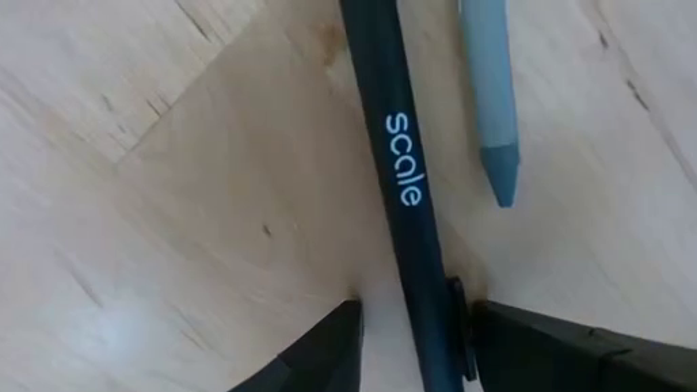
how much do we shift the wrist sideways to center the fingers on the black pen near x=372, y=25
In mm, please. Reply in plain English.
Lining my fingers up with the black pen takes a sideways move of 12 millimetres to the left.
tool tip to the slim blue-grey crayon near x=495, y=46, distance please
In mm, please. Reply in plain English.
Distance from the claw tips to the slim blue-grey crayon is estimated at 62 millimetres.
Vertical misalignment, gripper frame, to the black pen: how much and which way? In mm, please. Reply in plain English.
The up/down offset of the black pen from the tool axis, in the gripper's own frame, is 64 millimetres up.
